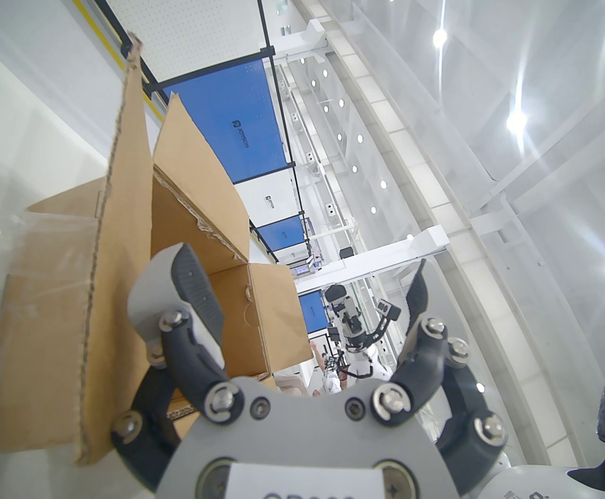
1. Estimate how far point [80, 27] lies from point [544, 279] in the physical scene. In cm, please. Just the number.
653.1
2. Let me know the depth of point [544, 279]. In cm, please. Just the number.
381.4
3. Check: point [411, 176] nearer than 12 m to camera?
yep
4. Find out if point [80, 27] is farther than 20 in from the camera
yep
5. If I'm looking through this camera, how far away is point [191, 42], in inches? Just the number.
64.5
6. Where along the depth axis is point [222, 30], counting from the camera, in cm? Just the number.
162.3
